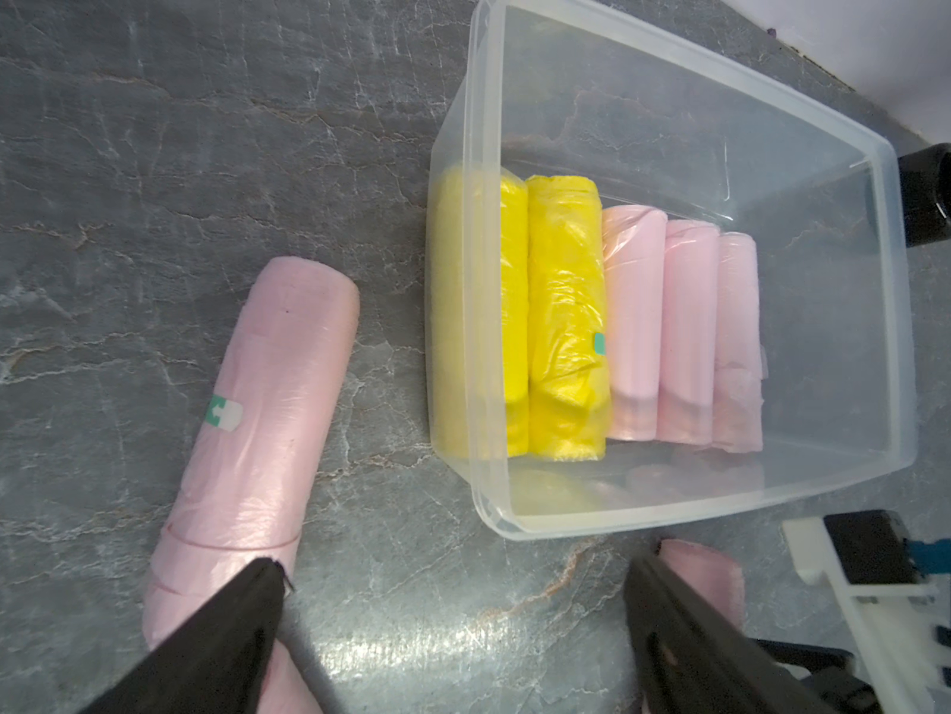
Operator: Were the photo reflected across its horizontal midline, where would the pink roll located at x=630, y=224 end up, left or right?
Robot: right
Operator: If the image were rotated 180 degrees, which side would the pink roll located at x=630, y=224 be on, right or left?
Robot: left
